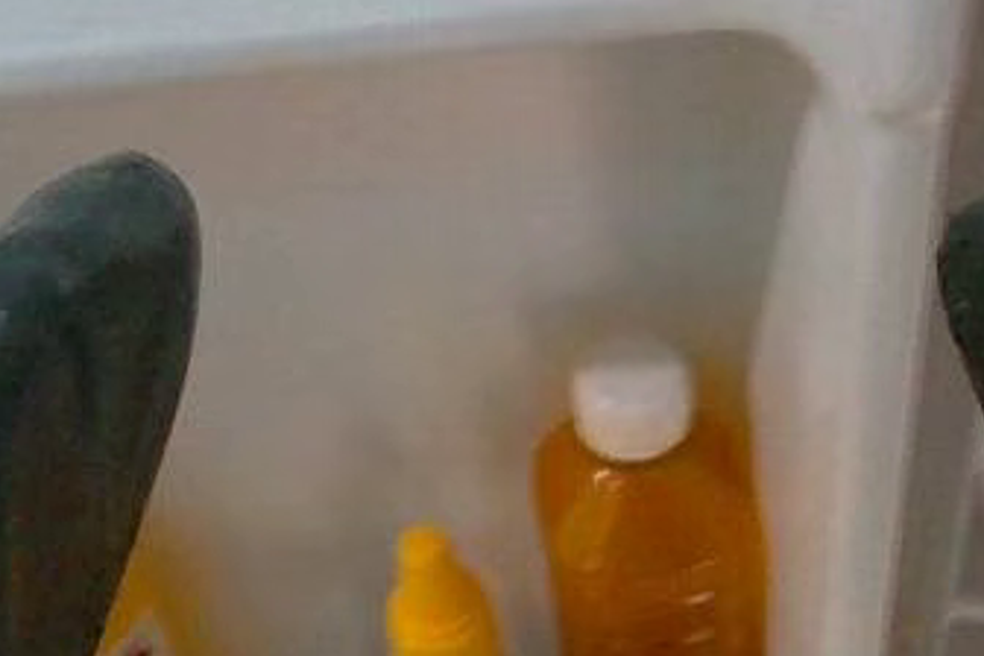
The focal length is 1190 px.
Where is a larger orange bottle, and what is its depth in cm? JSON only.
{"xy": [645, 566], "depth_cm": 31.5}
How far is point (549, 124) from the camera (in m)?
0.28
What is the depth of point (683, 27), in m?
0.20
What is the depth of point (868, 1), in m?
0.18
